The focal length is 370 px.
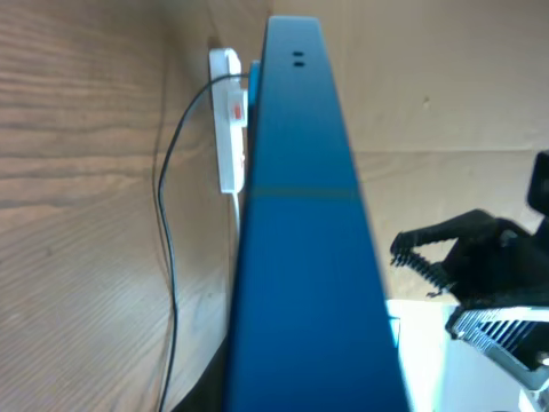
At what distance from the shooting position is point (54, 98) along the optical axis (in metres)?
0.254

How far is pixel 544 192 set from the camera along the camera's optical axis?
0.228 meters

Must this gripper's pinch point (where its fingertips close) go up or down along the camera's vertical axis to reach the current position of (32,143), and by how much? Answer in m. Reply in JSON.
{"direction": "up", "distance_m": 0.073}

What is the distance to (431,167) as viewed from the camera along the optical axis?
34.20 inches

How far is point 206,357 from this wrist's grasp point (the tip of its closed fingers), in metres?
0.477

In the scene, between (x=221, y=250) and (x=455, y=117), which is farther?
(x=455, y=117)

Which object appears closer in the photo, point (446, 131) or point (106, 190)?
point (106, 190)

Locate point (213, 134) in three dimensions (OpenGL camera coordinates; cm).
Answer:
(-8.8, 10.3, -53.6)

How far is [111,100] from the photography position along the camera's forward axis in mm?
313

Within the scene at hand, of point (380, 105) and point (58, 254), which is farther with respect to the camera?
point (380, 105)

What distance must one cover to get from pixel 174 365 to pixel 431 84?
761 millimetres

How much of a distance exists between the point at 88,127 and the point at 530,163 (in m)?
0.885

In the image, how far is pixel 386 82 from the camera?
2.767ft

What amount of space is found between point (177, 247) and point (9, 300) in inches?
8.52

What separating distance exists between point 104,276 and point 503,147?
33.43 inches

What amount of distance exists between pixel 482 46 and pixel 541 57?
118mm

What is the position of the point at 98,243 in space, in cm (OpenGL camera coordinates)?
(-14.1, -3.0, -30.0)

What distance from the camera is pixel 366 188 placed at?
91.6 cm

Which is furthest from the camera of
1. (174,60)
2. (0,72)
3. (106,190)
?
(174,60)

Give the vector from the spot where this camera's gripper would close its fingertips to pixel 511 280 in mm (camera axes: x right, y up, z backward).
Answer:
(158, -16, -148)

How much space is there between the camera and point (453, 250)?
26.6cm

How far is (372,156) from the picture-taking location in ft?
2.934

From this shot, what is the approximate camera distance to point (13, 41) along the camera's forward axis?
22.2cm

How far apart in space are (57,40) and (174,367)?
350 mm

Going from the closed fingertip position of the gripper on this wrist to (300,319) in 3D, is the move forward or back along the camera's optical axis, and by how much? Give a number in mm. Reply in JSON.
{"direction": "back", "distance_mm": 45}

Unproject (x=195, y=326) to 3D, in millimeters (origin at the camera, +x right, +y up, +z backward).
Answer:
(-103, -157, -485)

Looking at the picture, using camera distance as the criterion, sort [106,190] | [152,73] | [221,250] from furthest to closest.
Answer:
[221,250]
[152,73]
[106,190]
